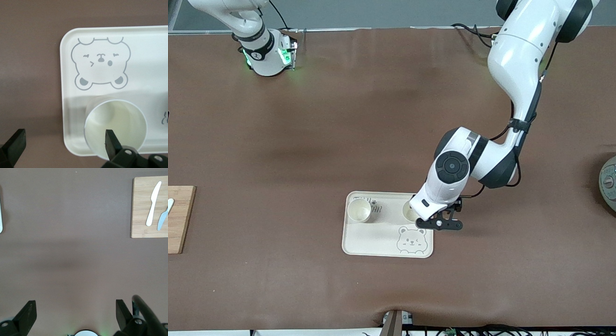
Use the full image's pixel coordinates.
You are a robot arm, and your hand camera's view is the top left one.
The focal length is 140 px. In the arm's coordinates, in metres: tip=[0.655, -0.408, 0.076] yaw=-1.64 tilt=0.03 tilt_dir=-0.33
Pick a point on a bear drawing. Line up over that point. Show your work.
Bear drawing: pixel (100, 63)
Spot straight below the gripper: (67, 117)
Offset right in the image ≈ 0.060 m
Offset up in the image ≈ 0.095 m
Image right, in the arm's axes = (cos(yaw), sin(yaw)) = (cos(-1.64), sin(-1.64)) = (-0.069, -0.998)
Image up, in the arm's axes = (-sin(yaw), cos(yaw)) = (0.998, -0.069)
Move = offset right × image right + offset up × image up = 0.060 × (-0.069, -0.998) + 0.095 × (0.998, -0.069) = (0.091, -0.066) m
Goal = tip + move = (0.655, -0.408) + (0.091, -0.066) = (0.746, -0.474) m
Distance to move = √(0.091² + (-0.066)²) = 0.112 m
Lined up before moving (within 0.02 m)? 0.112 ≥ 0.02, so no
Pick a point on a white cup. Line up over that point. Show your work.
White cup: pixel (115, 125)
Spot straight below the gripper: (67, 117)
Offset right in the image ≈ 0.084 m
Offset up in the image ≈ -0.017 m
Image right, in the arm's axes = (cos(yaw), sin(yaw)) = (cos(-1.64), sin(-1.64)) = (-0.069, -0.998)
Image up, in the arm's axes = (-sin(yaw), cos(yaw)) = (0.998, -0.069)
Move = offset right × image right + offset up × image up = 0.084 × (-0.069, -0.998) + (-0.017) × (0.998, -0.069) = (-0.023, -0.083) m
Goal = tip + move = (0.655, -0.408) + (-0.023, -0.083) = (0.632, -0.491) m
Distance to move = √((-0.023)² + (-0.083)²) = 0.086 m
Lined up before moving (within 0.02 m)? 0.086 ≥ 0.02, so no
